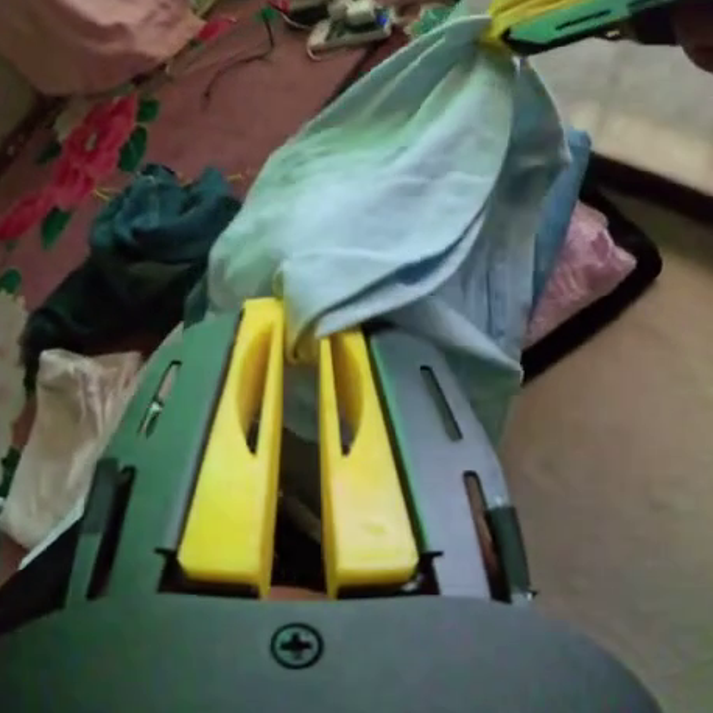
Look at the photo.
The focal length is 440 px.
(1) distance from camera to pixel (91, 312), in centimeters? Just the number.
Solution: 61
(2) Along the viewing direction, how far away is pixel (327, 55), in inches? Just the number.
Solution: 30
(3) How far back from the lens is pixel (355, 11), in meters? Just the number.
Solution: 0.69
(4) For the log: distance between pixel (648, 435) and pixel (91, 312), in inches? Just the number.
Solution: 29
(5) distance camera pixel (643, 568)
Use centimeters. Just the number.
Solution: 30
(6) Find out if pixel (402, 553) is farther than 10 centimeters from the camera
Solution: No
